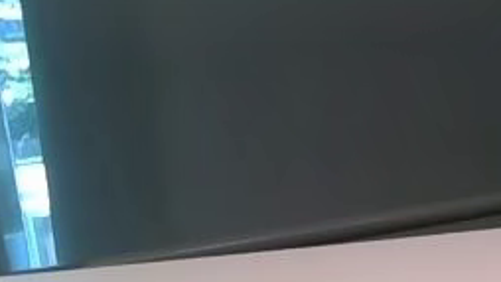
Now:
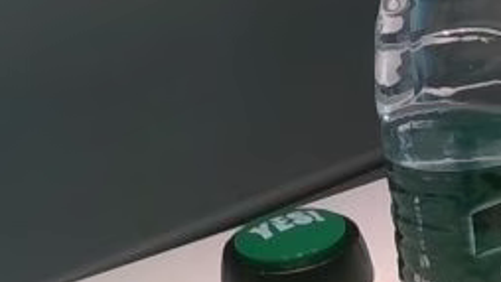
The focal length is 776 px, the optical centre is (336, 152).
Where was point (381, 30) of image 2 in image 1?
out of view
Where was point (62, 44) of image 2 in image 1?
out of view
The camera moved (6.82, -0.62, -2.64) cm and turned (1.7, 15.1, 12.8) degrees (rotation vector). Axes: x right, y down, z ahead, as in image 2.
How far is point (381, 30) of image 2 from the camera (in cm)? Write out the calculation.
Match in image 1: out of view, so can't triangulate
Depth ~ 27.1 cm
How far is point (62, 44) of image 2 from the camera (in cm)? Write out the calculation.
Match in image 1: out of view, so can't triangulate
Depth ~ 90.3 cm
